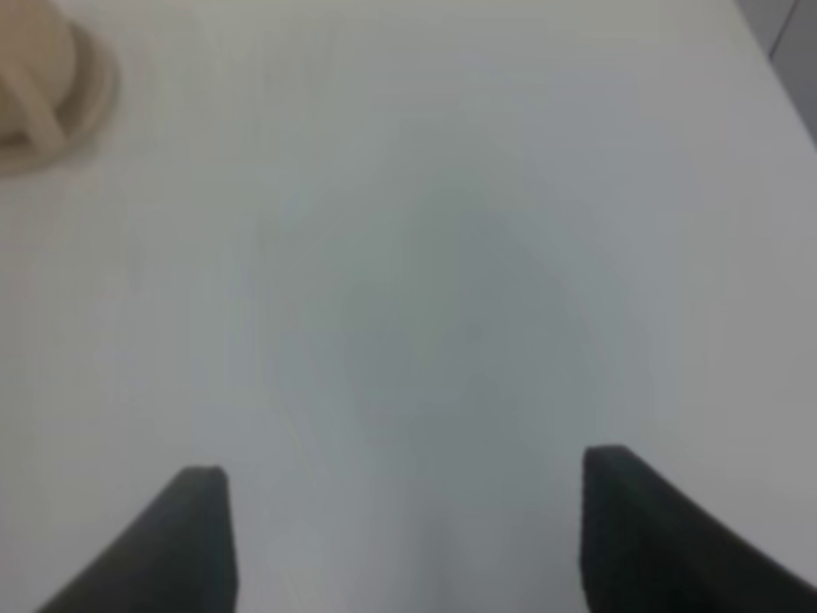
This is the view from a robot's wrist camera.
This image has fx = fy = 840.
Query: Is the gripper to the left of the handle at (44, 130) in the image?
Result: no
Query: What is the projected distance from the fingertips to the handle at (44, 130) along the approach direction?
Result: ~32.1 cm
